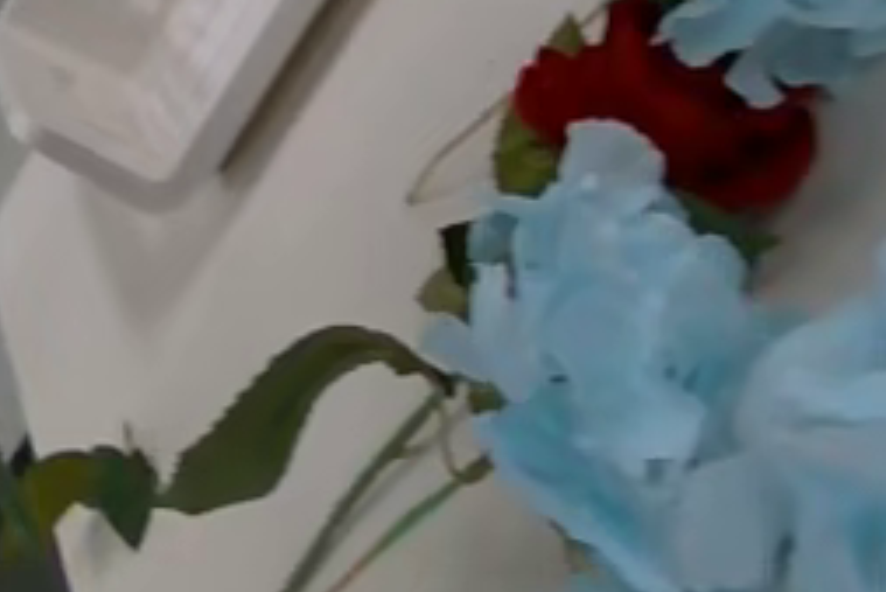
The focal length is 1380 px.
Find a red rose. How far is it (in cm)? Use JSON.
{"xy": [702, 134], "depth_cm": 39.4}
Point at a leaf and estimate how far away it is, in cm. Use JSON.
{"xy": [246, 453], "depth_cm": 41.2}
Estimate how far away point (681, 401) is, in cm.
32.7
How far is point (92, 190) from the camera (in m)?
0.969
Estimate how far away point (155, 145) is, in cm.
84.1
